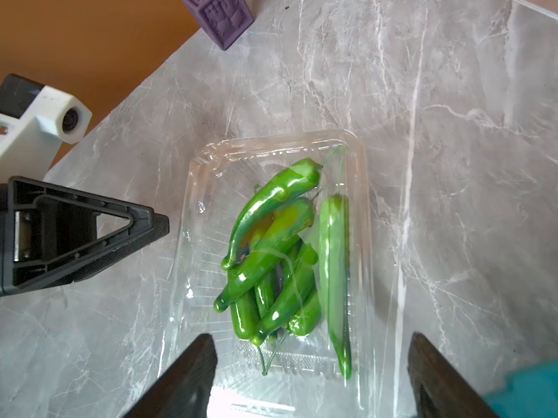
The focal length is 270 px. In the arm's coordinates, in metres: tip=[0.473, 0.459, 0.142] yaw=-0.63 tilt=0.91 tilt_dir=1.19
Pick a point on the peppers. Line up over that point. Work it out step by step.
Peppers: pixel (278, 241)
Going straight down, the gripper lands at: (362, 334)
Error right in the picture ≈ -0.048 m
Error up in the picture ≈ 0.058 m
Picture right, in the arm's axes = (cos(yaw), sin(yaw)) = (cos(-0.63), sin(-0.63)) = (0.808, -0.589)
Picture up, in the arm's axes = (-sin(yaw), cos(yaw)) = (0.589, 0.808)
Move = error right × picture right + error up × picture up = -0.048 × (0.808, -0.589) + 0.058 × (0.589, 0.808) = (-0.005, 0.075) m
Goal = tip + move = (0.473, 0.459) + (-0.005, 0.075) = (0.468, 0.534) m
Length of the move = √((-0.005)² + 0.075²) = 0.075 m
Lined up before the move (within 0.02 m)? 0.075 ≥ 0.02, so no
